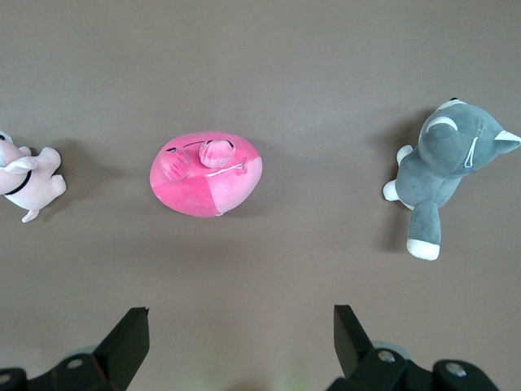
Q1. What left-right and up-down translation of the end effector aligns it with the pink toy at [205, 173], leaving depth alone? No need to be exact.
A1. 7 cm left / 6 cm up

Q2. How far does the TCP still need to travel forward to reach the level of the pink toy at [205, 173]? No need to be exact.
A2. 31 cm

